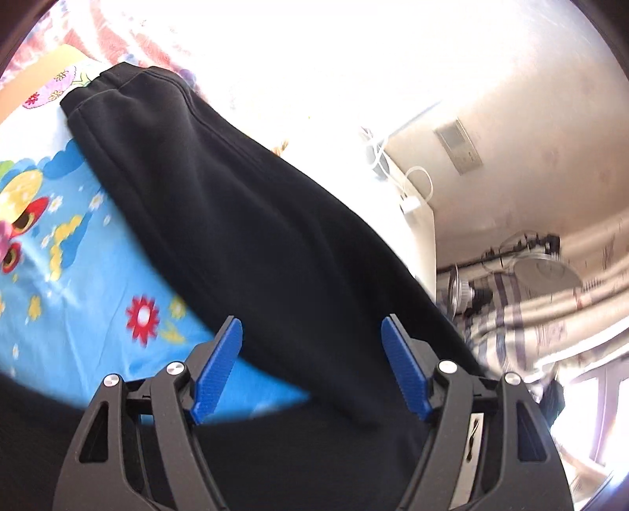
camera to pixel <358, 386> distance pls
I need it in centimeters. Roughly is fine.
19cm
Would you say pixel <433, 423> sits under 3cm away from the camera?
No
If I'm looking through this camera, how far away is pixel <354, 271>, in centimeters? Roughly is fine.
23cm
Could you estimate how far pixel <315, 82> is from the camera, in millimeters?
473mm
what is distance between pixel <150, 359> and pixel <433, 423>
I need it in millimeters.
168mm
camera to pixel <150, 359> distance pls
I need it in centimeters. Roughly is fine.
13cm
